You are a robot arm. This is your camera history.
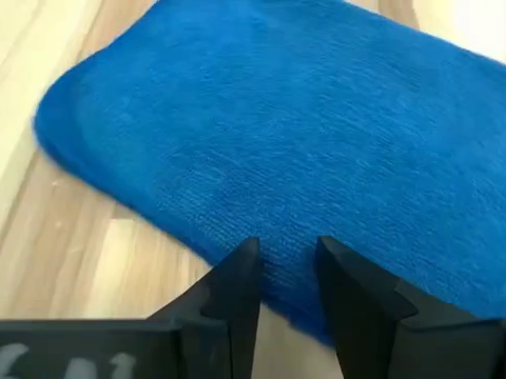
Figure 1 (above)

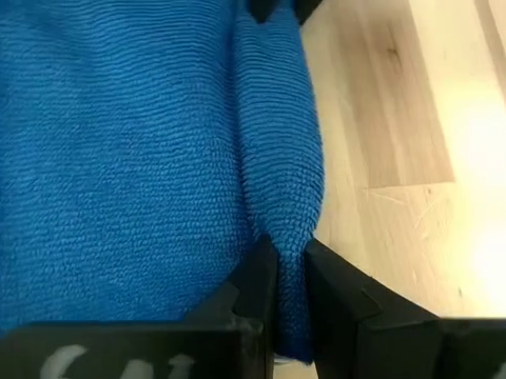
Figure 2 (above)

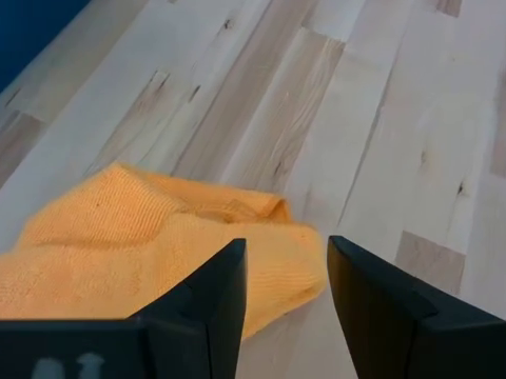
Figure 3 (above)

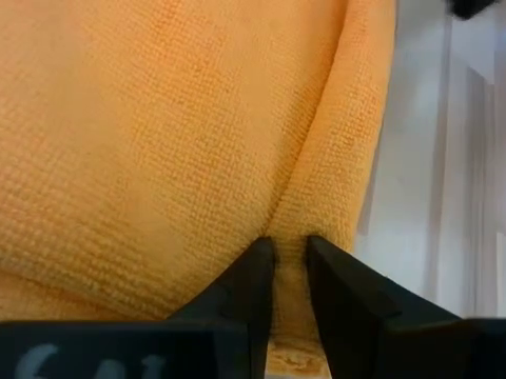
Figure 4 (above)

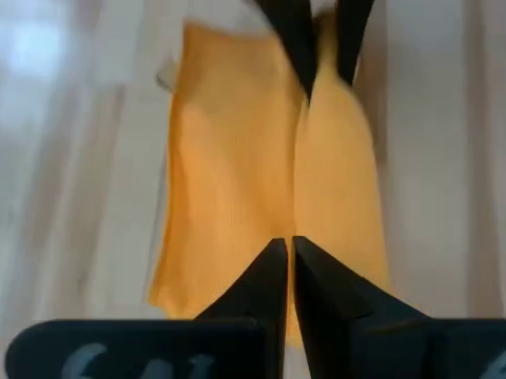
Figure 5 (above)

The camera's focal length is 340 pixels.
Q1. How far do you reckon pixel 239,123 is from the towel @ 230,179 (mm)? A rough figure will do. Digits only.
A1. 35

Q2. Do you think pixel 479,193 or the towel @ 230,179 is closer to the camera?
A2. pixel 479,193

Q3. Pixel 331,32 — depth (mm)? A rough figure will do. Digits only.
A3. 160

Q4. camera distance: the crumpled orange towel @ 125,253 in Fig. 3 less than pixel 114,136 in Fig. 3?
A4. yes

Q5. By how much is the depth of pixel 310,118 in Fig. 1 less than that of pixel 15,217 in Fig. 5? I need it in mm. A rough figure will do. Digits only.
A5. 125

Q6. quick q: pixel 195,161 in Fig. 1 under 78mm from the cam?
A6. no

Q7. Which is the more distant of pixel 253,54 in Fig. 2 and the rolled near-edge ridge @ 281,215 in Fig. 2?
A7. pixel 253,54 in Fig. 2

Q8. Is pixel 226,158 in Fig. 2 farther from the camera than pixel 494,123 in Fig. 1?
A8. no

